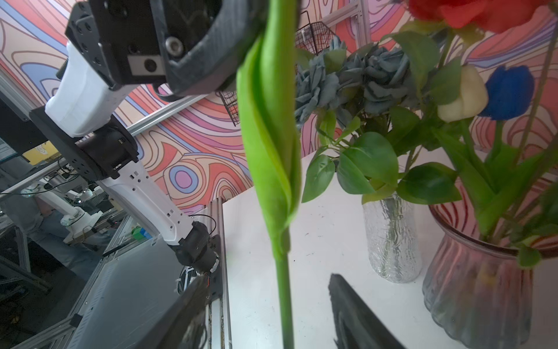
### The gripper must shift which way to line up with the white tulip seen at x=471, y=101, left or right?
right

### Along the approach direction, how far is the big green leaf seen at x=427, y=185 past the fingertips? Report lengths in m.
0.122 m

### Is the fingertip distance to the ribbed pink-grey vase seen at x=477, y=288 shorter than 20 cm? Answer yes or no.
no

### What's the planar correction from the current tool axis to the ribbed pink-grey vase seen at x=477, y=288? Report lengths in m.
right by 0.234 m, down by 0.119 m

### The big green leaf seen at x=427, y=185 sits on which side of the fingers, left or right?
right

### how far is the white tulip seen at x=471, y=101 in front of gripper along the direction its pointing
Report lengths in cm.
11.8 cm

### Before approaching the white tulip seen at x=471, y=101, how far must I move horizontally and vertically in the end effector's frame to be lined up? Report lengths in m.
right by 0.176 m, up by 0.065 m

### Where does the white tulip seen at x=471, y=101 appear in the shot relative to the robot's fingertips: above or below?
above

